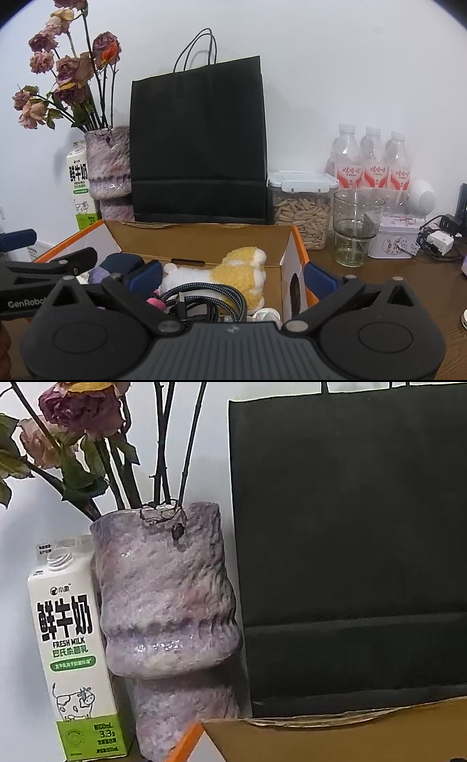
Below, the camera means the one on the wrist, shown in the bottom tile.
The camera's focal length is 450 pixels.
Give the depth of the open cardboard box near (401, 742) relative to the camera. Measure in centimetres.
Its depth is about 28.7 cm.
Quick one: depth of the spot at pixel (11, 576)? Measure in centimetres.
The camera is 55.5 cm from the spot at pixel (11, 576).
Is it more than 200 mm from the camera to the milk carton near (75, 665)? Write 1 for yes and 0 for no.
1
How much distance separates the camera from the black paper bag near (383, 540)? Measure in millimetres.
Maybe 347 mm.
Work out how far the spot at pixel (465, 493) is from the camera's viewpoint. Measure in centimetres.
Roughly 32.4 cm.
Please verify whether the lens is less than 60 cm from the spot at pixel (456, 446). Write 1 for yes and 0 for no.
1
